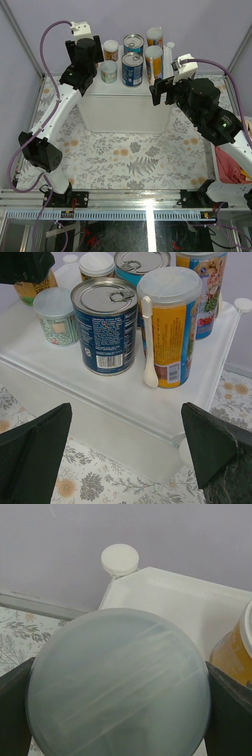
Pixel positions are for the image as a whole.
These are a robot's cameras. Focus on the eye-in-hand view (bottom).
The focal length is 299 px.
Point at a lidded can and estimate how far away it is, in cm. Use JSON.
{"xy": [115, 671], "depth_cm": 11.9}
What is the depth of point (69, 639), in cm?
12.7
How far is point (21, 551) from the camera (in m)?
0.520
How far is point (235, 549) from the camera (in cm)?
40.9
